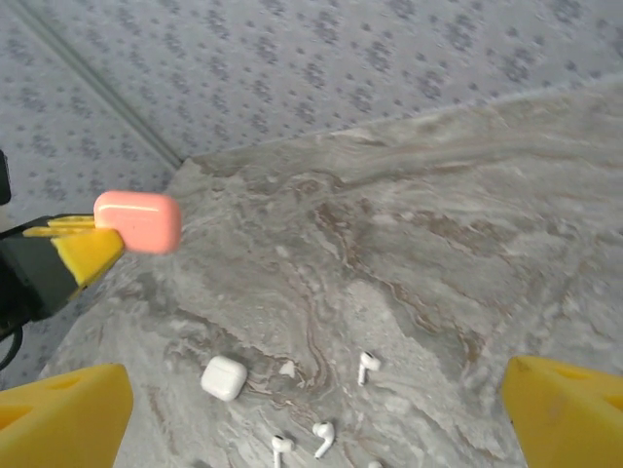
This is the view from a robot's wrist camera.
The photo places the point at (x=578, y=361) at a depth of 30.2 centimetres.
The real-world distance between the point at (x=170, y=409) and the point at (x=480, y=127) is approximately 54.8 centimetres.
Relative to the camera, the point at (x=603, y=323) sits at a depth of 30.9 centimetres.
